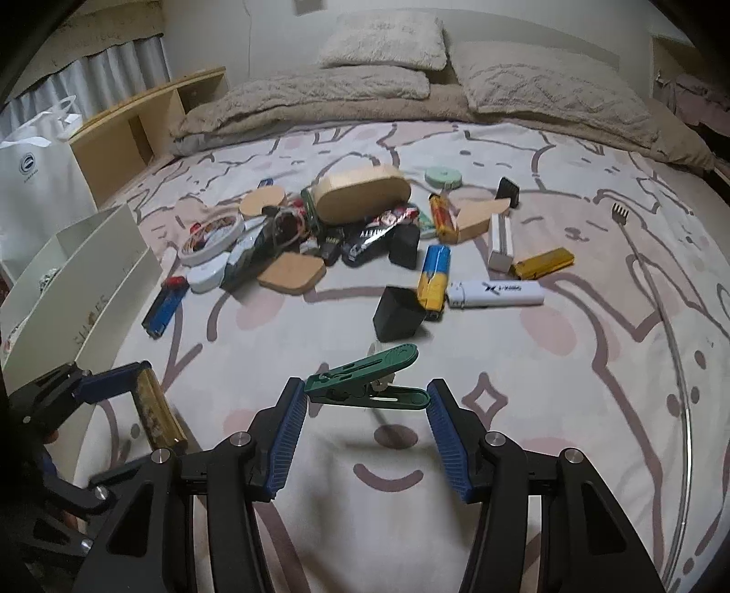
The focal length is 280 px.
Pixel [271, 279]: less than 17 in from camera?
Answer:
yes
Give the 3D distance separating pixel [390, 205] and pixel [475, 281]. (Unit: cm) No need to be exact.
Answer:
around 11 cm
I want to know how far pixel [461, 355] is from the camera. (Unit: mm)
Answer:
around 170 mm
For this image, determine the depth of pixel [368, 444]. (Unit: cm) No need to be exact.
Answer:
around 14 cm
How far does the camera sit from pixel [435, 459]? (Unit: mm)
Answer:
around 131 mm
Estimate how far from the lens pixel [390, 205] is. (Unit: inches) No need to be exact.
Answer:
around 10 in
